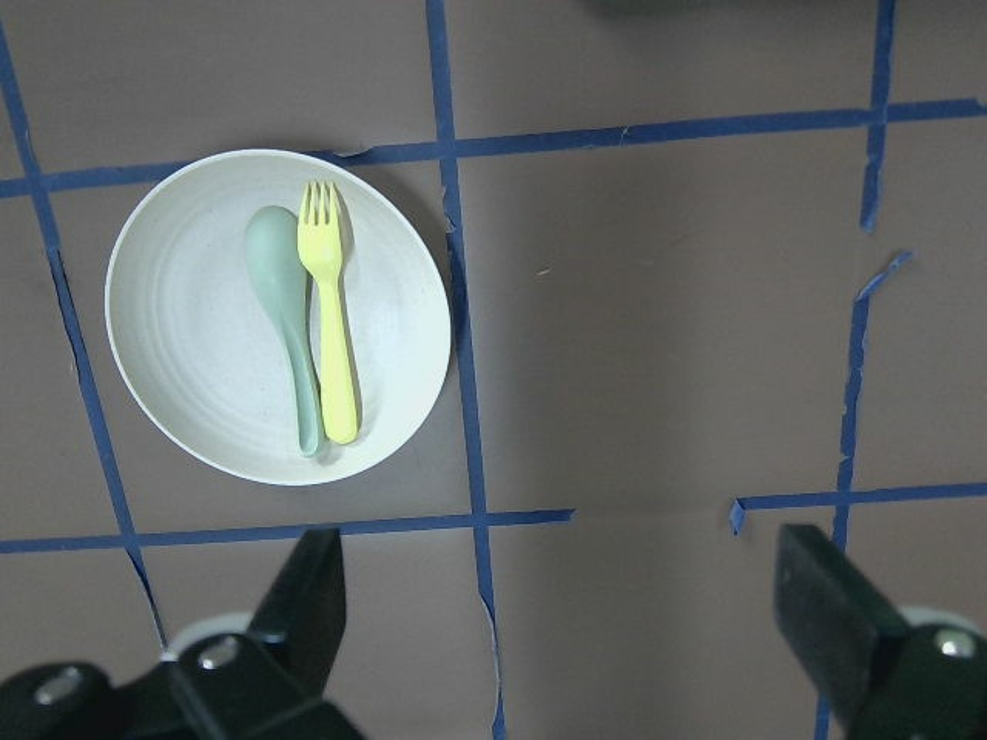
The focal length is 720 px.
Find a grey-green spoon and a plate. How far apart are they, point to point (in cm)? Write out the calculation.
Grey-green spoon: at (279, 278), depth ≈ 41.4 cm
Plate: at (201, 355), depth ≈ 44.1 cm
Gap across the image ≈ 7.2 cm
Depth gap = 44.1 − 41.4 = 2.7 cm
Distance = √(gap across the image² + depth gap²) = √(7.2² + 2.7²) = 7.7 cm
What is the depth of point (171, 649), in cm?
51.8
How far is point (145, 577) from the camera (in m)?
0.50
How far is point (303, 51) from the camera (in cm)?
39.1
